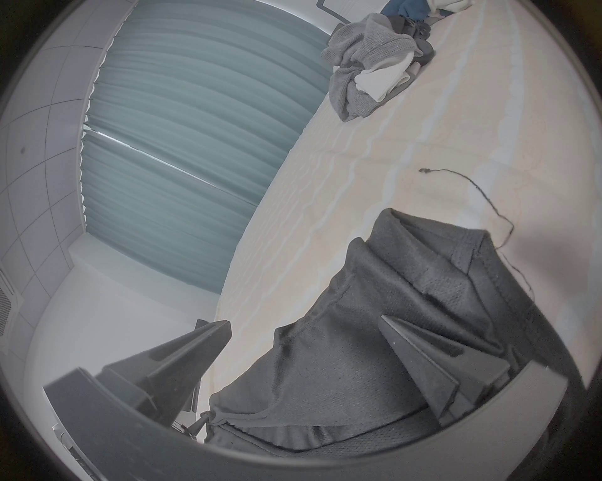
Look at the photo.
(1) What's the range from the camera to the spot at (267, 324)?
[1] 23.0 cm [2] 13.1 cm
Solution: 1
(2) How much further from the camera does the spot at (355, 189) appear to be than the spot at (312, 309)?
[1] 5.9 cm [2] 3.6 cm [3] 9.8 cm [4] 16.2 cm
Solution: 2
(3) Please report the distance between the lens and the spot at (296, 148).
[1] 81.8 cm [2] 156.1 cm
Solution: 1
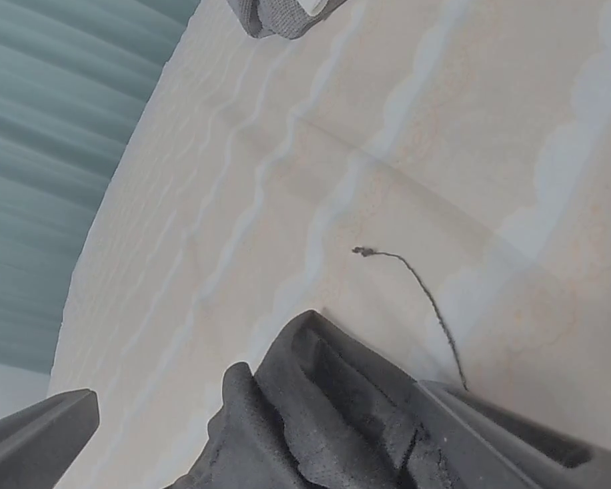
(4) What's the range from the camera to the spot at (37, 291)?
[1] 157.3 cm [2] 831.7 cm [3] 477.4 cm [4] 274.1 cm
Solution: 1
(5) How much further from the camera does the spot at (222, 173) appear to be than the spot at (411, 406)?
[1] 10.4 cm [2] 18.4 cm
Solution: 2
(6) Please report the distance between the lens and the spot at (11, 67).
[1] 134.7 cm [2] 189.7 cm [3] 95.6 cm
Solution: 3
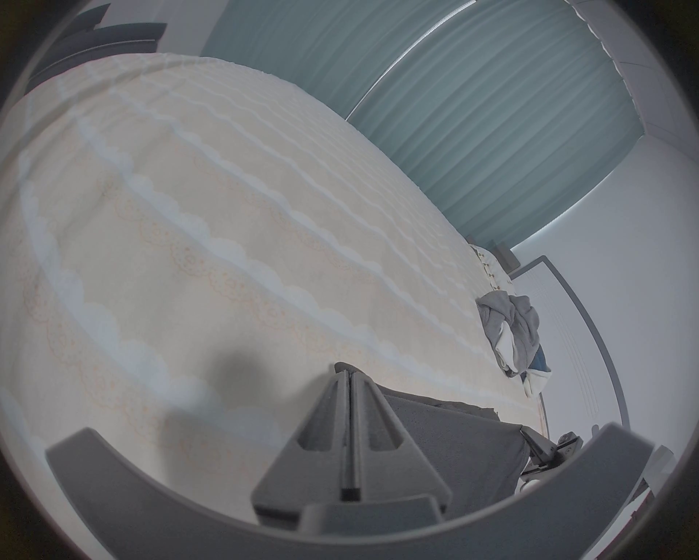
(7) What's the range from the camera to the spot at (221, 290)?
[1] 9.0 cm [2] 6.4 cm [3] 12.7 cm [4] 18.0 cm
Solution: 1
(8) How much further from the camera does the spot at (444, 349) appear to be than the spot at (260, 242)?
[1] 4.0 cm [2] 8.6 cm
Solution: 2
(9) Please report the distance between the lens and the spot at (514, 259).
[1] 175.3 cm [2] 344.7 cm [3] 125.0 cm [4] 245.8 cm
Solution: 3
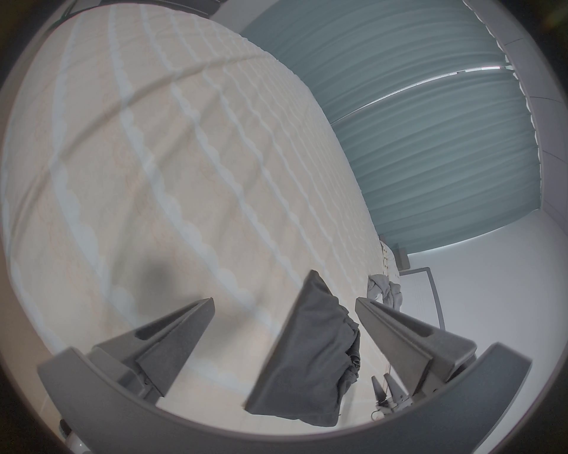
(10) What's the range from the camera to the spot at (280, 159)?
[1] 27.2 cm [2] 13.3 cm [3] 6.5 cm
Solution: 1
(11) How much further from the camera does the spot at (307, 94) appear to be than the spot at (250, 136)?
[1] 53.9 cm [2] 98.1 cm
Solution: 1
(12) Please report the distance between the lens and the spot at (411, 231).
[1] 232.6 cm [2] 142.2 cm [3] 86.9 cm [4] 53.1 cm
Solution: 2
